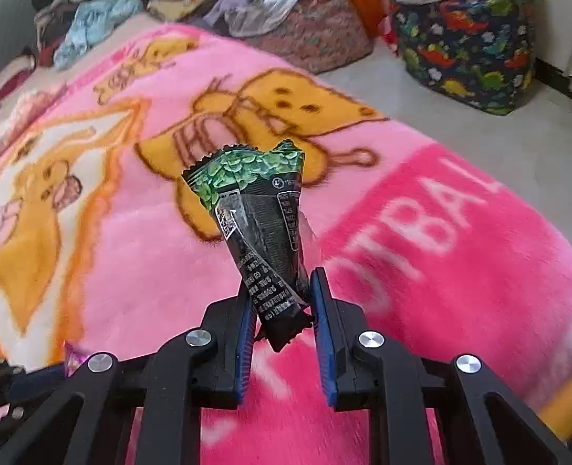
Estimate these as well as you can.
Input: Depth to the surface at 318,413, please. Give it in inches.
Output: 6 inches
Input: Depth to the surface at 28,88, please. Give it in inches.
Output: 37 inches
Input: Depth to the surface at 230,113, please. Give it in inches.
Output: 11 inches
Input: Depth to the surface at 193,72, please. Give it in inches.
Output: 15 inches
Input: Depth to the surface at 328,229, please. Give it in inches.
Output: 8 inches
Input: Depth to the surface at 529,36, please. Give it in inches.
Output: 26 inches
